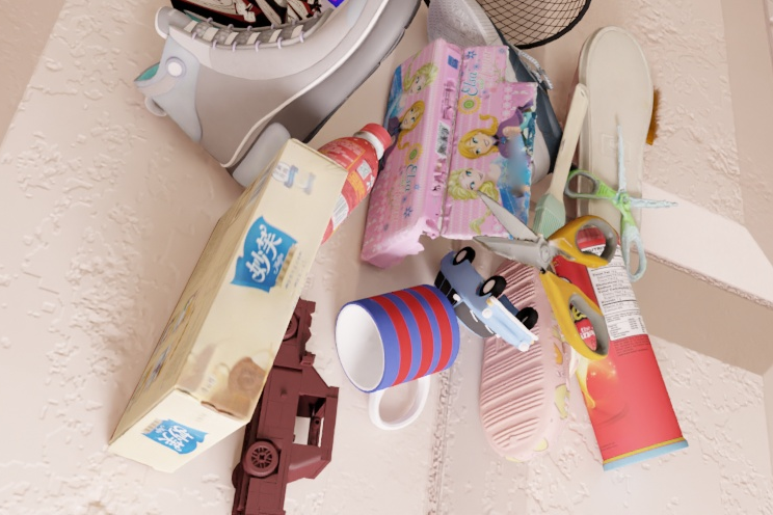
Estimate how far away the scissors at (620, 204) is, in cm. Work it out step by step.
Edge pixels: (571, 171), (646, 270)
True size across the view ≈ 13.2 cm
Size in pixels = √((646 − 571)² + (270 − 171)²) = 124 px
Focal length ≈ 950 px
Distance from the camera = focal length × true size ÷ size in pixels = 950 × 13.2 ÷ 124 = 101.1 cm
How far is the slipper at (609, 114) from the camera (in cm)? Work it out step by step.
Edge pixels: (620, 27), (617, 229)
True size across the view ≈ 22.7 cm
Size in pixels = √((620 − 617)² + (229 − 27)²) = 202 px
Distance from the camera = focal length × true size ÷ size in pixels = 950 × 22.7 ÷ 202 = 106.8 cm
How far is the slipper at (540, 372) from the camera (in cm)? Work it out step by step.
Edge pixels: (536, 269), (514, 460)
True size across the view ≈ 17.3 cm
Size in pixels = √((536 − 514)² + (460 − 269)²) = 192 px
Distance from the camera = focal length × true size ÷ size in pixels = 950 × 17.3 ÷ 192 = 85.6 cm
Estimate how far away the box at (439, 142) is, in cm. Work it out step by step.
Edge pixels: (446, 41), (446, 239)
True size across the view ≈ 18.3 cm
Size in pixels = 239 − 41 = 198 px
Distance from the camera = focal length × true size ÷ size in pixels = 950 × 18.3 ÷ 198 = 87.8 cm
